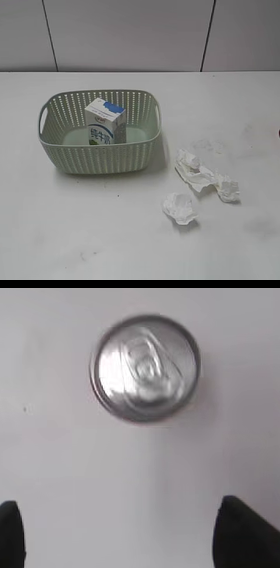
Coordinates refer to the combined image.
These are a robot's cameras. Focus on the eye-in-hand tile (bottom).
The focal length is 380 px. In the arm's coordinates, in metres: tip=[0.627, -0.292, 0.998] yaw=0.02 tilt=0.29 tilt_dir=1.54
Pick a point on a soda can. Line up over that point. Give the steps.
Soda can: pixel (145, 366)
Where the gripper would land: (112, 447)
Gap right in the image ≈ 0.014 m
Gap up in the image ≈ 0.057 m
Image right, in the arm's axes = (cos(yaw), sin(yaw)) = (cos(0.02), sin(0.02)) = (1.000, 0.020)
Image up, in the arm's axes = (-sin(yaw), cos(yaw)) = (-0.020, 1.000)
Move = gap right × image right + gap up × image up = 0.014 × (1.000, 0.020) + 0.057 × (-0.020, 1.000) = (0.013, 0.057) m
Goal = tip + move = (0.627, -0.292) + (0.013, 0.057) = (0.640, -0.235) m
Distance to move = √(0.013² + 0.057²) = 0.058 m
Lined up to begin with (within 0.02 m)? 0.058 ≥ 0.02, so no
